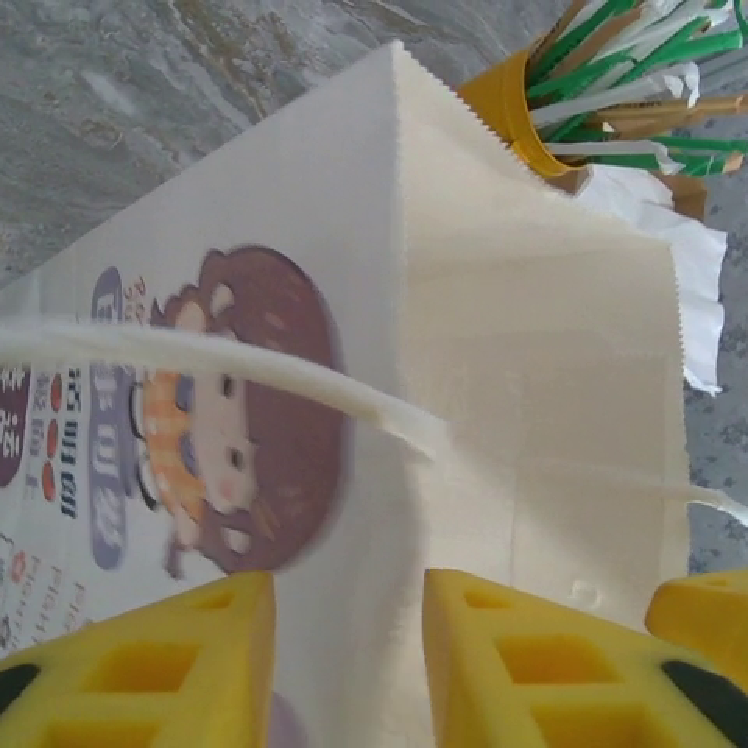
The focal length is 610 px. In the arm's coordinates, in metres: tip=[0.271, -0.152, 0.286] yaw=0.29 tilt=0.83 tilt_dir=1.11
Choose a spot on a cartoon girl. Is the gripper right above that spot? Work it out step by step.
Cartoon girl: pixel (242, 455)
Where the gripper would land: (319, 595)
Gap right in the image ≈ -0.002 m
Gap up in the image ≈ 0.022 m
Image right, in the arm's axes = (cos(yaw), sin(yaw)) = (cos(0.29), sin(0.29)) = (0.958, 0.286)
Image up, in the arm's axes = (-sin(yaw), cos(yaw)) = (-0.286, 0.958)
Move = gap right · image right + gap up · image up = -0.002 · (0.958, 0.286) + 0.022 · (-0.286, 0.958) = (-0.008, 0.021) m
Target = tip + move = (0.271, -0.152) + (-0.008, 0.021) = (0.263, -0.131) m
Length of the move = √((-0.008)² + 0.021²) = 0.022 m
Lined up (within 0.02 m)? 0.022 ≥ 0.02, so no
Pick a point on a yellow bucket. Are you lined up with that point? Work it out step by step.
Yellow bucket: pixel (494, 94)
Where the gripper would land: (319, 595)
Gap right in the image ≈ 0.254 m
Gap up in the image ≈ 0.262 m
Image right, in the arm's axes = (cos(yaw), sin(yaw)) = (cos(0.29), sin(0.29)) = (0.958, 0.286)
Image up, in the arm's axes = (-sin(yaw), cos(yaw)) = (-0.286, 0.958)
Move = gap right · image right + gap up · image up = 0.254 · (0.958, 0.286) + 0.262 · (-0.286, 0.958) = (0.168, 0.324) m
Target = tip + move = (0.271, -0.152) + (0.168, 0.324) = (0.439, 0.172) m
Length of the move = √(0.168² + 0.324²) = 0.365 m
Lined up (within 0.02 m)? 0.365 ≥ 0.02, so no
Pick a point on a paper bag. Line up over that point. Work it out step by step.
Paper bag: pixel (366, 237)
Where the gripper would land: (319, 595)
Gap right in the image ≈ 0.004 m
Gap up in the image ≈ 0.058 m
Image right, in the arm's axes = (cos(yaw), sin(yaw)) = (cos(0.29), sin(0.29)) = (0.958, 0.286)
Image up, in the arm's axes = (-sin(yaw), cos(yaw)) = (-0.286, 0.958)
Move = gap right · image right + gap up · image up = 0.004 · (0.958, 0.286) + 0.058 · (-0.286, 0.958) = (-0.013, 0.057) m
Target = tip + move = (0.271, -0.152) + (-0.013, 0.057) = (0.258, -0.095) m
Length of the move = √((-0.013)² + 0.057²) = 0.058 m
Lined up already (within 0.02 m)? 0.058 ≥ 0.02, so no
